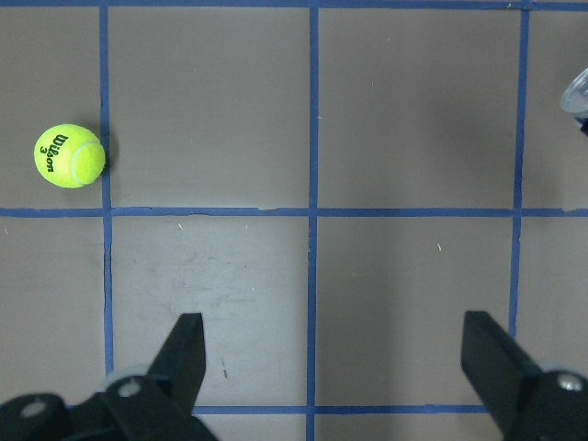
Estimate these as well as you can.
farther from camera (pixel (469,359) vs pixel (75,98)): pixel (75,98)
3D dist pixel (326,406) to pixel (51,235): 38 cm
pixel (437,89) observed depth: 50 cm
